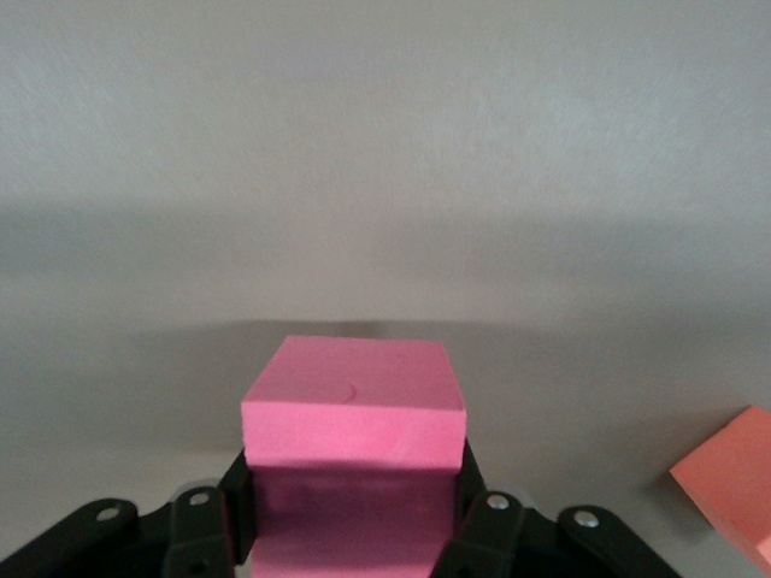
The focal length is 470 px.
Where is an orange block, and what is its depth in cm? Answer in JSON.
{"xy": [724, 475], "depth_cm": 24.7}
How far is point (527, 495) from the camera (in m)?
0.26
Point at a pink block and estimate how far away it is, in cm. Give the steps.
Position in the image: (354, 422)
Edge pixels: (246, 456), (461, 456)
Apparent span = 461 - 246 = 215 px
True span ≈ 6.0 cm
Distance from the camera = focal length * true span / apparent span = 470 * 6.0 / 215 = 13.1 cm
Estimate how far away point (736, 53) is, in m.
0.22
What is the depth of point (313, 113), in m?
0.20
